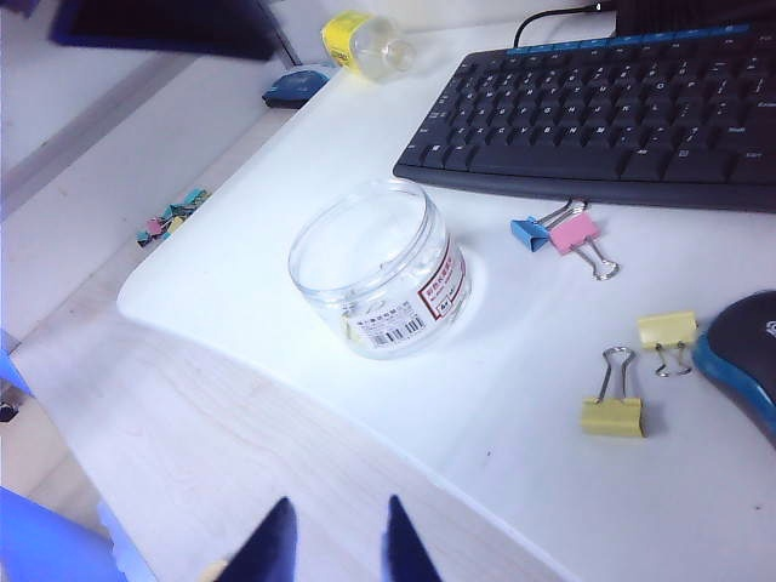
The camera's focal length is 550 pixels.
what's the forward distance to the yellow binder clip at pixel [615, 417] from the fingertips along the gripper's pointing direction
12.1 cm.
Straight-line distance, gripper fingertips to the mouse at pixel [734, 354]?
19.0 cm.
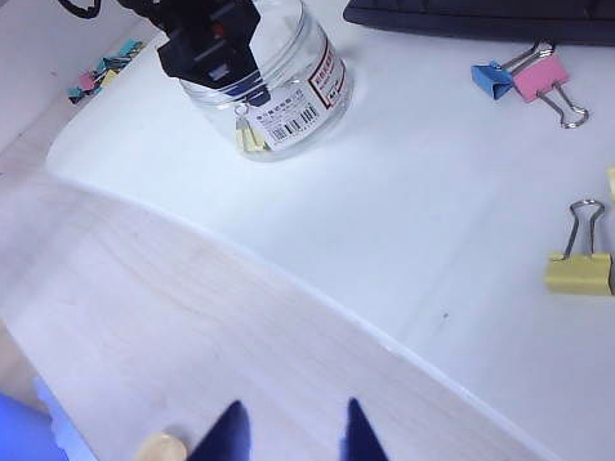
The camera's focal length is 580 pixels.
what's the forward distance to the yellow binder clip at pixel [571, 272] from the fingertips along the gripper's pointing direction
12.9 cm.
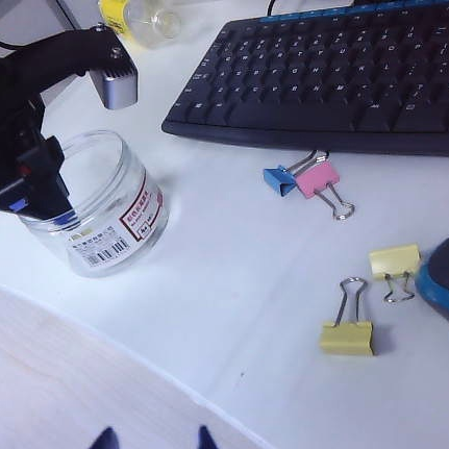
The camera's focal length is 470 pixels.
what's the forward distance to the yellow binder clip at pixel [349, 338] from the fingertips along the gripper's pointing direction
12.2 cm.
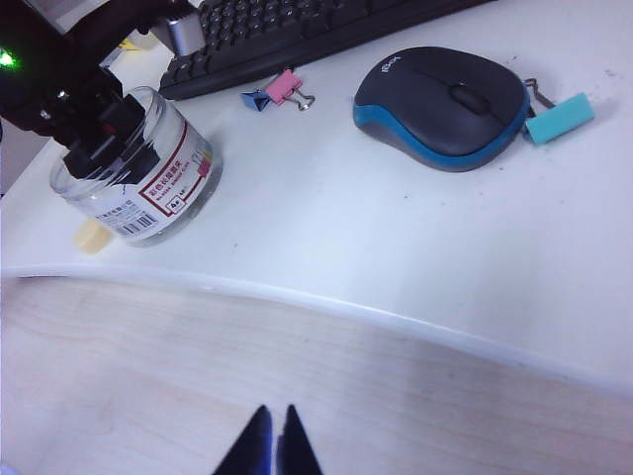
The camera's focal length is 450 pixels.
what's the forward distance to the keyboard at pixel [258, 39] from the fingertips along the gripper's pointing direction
35.7 cm.
